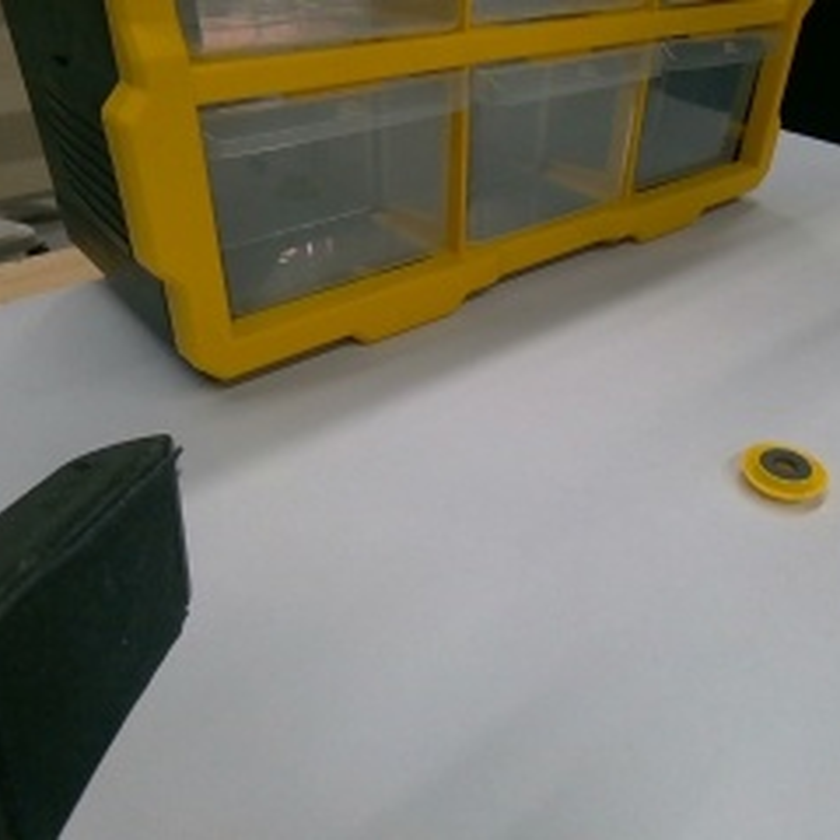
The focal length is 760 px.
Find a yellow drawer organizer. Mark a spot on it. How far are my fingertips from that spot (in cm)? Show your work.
Where the fingertips would meet: pixel (517, 470), depth ≈ 11.4 cm
Yellow drawer organizer: pixel (323, 159), depth ≈ 29.4 cm
Forward = object depth - fingertip depth = 29.4 - 11.4 = 18.0 cm
Right of the fingertips ≈ -6.0 cm
Down from the fingertips ≈ -10.9 cm
Total distance = sqrt(forward^2 + right^2 + down^2) = sqrt(18.0^2 + (-6.0)^2 + (-10.9)^2) = 21.9 cm
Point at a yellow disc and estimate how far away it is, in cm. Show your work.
Location: (782, 470)
Opposite edges: (742, 462), (823, 483)
Size in the image = sqrt((823 - 742)^2 + (483 - 462)^2) = 84 px
Physical size ≈ 2.7 cm
Distance = focal length * physical size / size in the image = 760 * 2.7 / 84 = 24.4 cm
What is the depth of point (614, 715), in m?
0.192
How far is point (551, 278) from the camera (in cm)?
39.9
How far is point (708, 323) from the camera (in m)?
0.363
